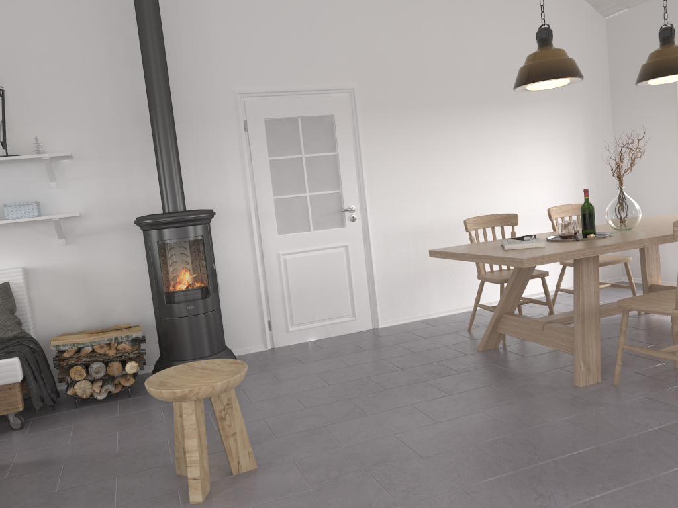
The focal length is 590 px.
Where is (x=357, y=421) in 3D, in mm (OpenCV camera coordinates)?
(98, 869, 3041)

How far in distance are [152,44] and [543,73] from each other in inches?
99.5

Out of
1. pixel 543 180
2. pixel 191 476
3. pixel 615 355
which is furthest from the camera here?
pixel 543 180

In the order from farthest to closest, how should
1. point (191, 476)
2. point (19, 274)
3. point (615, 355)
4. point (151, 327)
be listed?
1. point (151, 327)
2. point (19, 274)
3. point (615, 355)
4. point (191, 476)

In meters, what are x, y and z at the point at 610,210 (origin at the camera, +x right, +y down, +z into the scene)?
(1.76, -0.28, 3.81)

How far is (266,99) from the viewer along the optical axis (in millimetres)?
4689

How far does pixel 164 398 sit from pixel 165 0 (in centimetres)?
326

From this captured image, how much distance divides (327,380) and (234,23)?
282 centimetres

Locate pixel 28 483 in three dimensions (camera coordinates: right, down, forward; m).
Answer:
(-1.45, 1.07, 2.73)

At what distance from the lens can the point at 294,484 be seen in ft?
7.99

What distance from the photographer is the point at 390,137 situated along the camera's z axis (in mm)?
5070

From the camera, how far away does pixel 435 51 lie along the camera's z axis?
5.18m

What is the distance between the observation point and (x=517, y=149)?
217 inches

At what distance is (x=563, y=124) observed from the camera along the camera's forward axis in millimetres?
5687

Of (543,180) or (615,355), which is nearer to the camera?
(615,355)

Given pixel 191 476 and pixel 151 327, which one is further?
pixel 151 327

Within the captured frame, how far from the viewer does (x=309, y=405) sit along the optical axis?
3356 mm

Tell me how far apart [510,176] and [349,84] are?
5.83 ft

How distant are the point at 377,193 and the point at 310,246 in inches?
29.4

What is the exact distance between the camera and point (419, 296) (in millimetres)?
5243

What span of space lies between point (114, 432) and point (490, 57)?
4.37 meters

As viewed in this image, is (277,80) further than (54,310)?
Yes

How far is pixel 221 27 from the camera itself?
14.9ft
